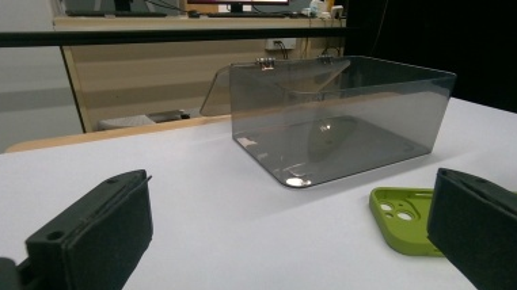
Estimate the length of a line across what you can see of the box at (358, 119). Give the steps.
Physical size ≈ 25.8 cm
Opposite edges: (232, 128), (444, 113)
Size in pixels = sqrt((444 - 232)^2 + (128 - 113)^2) = 213 px
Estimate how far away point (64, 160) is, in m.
0.347
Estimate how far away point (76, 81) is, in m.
1.238
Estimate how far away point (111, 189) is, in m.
0.077
